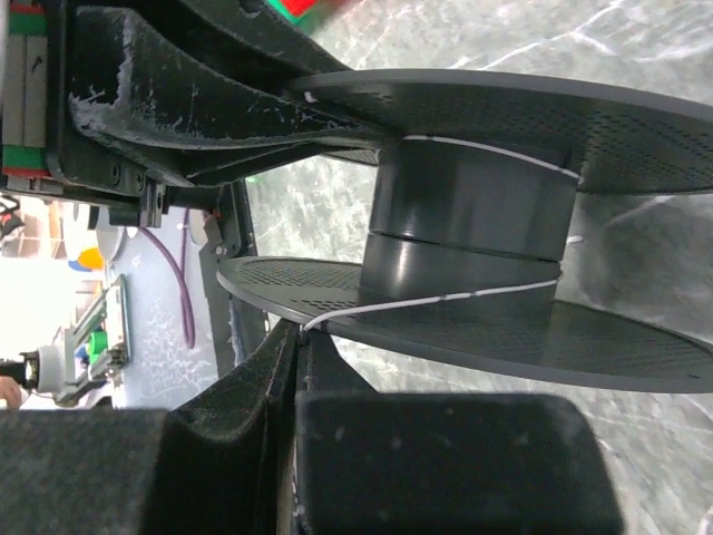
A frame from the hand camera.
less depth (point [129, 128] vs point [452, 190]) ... Point [129, 128]
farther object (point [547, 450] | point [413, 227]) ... Point [413, 227]
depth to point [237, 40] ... 12cm
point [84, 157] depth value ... 9cm
